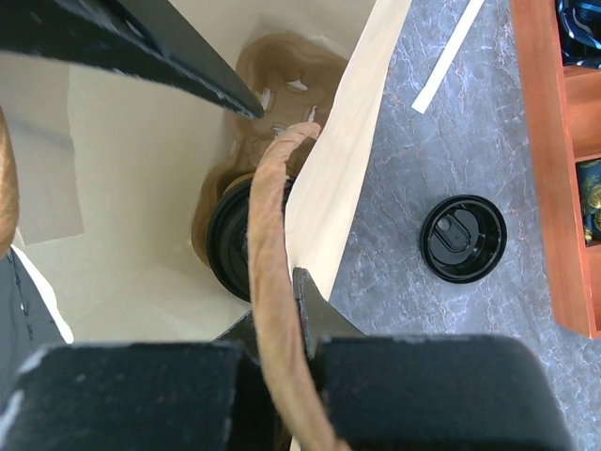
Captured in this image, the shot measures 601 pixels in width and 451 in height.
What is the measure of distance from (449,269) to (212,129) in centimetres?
26.8

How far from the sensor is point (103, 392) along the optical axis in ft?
0.104

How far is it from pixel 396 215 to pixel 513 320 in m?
0.176

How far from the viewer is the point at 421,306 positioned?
0.388m

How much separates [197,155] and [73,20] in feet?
0.788

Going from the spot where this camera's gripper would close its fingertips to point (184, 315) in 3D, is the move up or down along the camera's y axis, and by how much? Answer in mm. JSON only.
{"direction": "down", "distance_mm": 44}

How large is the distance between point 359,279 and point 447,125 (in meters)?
0.182

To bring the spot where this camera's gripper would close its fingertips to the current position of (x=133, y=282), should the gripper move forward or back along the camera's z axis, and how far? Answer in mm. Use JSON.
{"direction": "forward", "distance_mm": 111}

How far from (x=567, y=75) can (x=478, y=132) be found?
10.0 cm

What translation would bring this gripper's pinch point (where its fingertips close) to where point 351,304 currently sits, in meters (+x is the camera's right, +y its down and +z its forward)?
(0.057, 0.061, 0.234)

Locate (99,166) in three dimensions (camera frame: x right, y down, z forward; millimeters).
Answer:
(-122, -37, 223)

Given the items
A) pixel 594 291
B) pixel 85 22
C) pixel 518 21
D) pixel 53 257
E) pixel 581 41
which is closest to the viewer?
pixel 85 22

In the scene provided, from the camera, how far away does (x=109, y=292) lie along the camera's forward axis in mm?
235

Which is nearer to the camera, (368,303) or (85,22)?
(85,22)

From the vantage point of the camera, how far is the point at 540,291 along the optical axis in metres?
0.395

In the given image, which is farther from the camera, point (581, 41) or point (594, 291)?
point (594, 291)

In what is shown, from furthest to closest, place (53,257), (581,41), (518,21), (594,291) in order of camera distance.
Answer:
(594,291) → (518,21) → (581,41) → (53,257)

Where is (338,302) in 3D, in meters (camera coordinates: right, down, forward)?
(0.041, 0.079, 0.382)

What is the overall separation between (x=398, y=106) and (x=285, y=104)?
0.378 ft

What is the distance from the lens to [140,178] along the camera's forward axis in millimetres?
261

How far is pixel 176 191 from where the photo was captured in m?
0.304

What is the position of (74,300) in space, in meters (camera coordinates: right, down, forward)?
(-0.128, 0.042, 0.207)

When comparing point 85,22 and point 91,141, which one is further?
point 91,141

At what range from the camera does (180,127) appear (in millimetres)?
285

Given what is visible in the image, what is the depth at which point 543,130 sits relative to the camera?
35.8 centimetres

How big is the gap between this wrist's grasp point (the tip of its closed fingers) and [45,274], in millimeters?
138

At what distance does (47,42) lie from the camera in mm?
79
